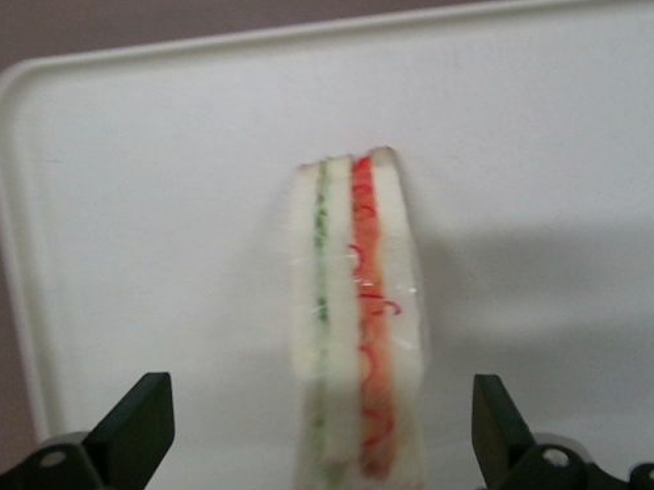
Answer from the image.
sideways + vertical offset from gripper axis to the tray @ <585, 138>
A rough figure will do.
right: 12 centimeters, up: 8 centimeters
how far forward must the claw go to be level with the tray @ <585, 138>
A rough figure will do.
around 9 centimeters
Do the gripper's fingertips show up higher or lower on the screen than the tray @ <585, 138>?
lower
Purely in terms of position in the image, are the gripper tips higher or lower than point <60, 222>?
lower
